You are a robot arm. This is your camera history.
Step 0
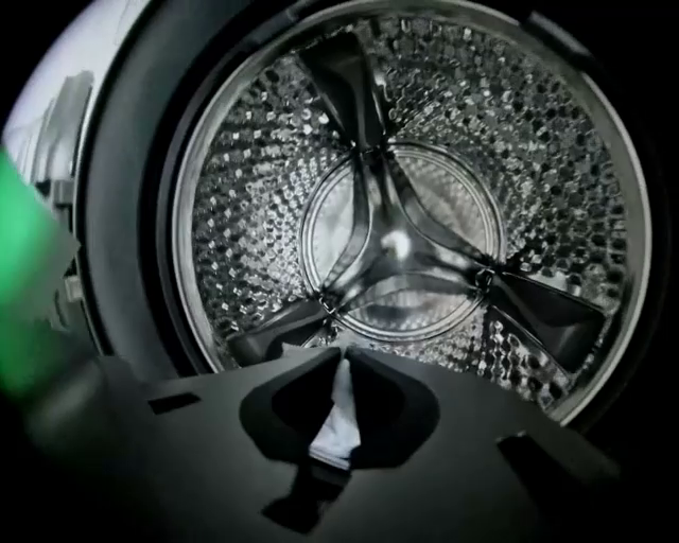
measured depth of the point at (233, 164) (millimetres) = 203
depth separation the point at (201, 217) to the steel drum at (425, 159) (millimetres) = 127
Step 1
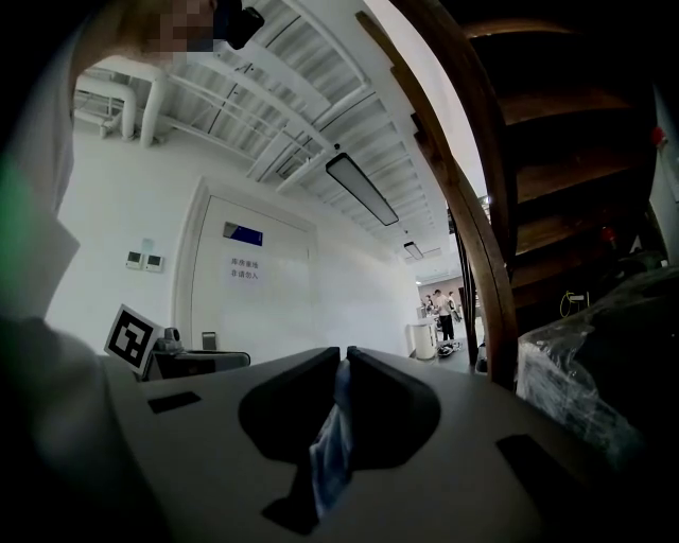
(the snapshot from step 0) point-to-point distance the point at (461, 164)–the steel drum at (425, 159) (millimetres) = 91
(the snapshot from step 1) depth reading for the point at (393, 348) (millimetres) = 2494
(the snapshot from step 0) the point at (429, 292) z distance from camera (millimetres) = 386
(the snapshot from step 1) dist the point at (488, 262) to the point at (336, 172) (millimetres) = 1171
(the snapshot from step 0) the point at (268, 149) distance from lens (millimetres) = 234
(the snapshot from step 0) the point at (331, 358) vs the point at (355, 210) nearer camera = point at (331, 358)
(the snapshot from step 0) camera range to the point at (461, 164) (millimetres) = 295
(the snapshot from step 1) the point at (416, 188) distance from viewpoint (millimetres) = 1821
